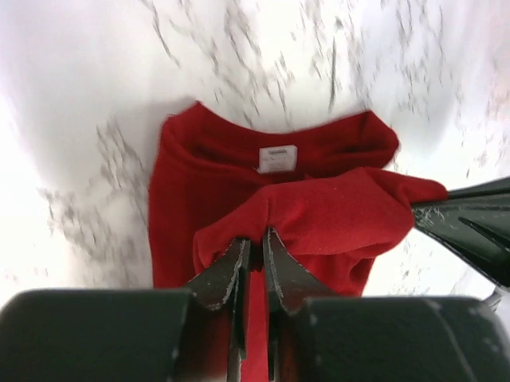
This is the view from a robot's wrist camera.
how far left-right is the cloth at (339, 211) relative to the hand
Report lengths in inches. 1.7 inches right
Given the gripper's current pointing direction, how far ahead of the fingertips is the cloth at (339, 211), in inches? About 0.7 inches
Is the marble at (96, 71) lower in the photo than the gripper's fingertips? No
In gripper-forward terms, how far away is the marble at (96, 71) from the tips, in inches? About 2.4 inches
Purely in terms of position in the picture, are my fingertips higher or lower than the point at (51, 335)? Higher
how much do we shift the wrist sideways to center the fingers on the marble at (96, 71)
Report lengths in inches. 3.1 inches left
